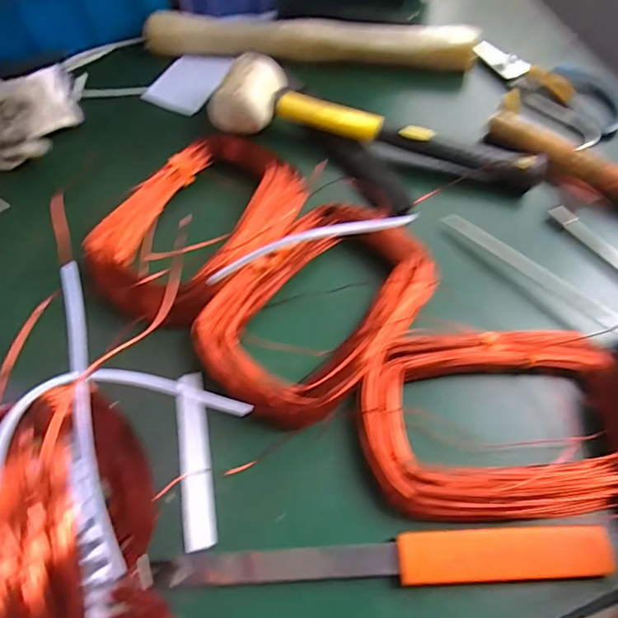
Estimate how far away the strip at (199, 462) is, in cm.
30.7
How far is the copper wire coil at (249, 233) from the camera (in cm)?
37.5
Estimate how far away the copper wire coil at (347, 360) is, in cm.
33.9
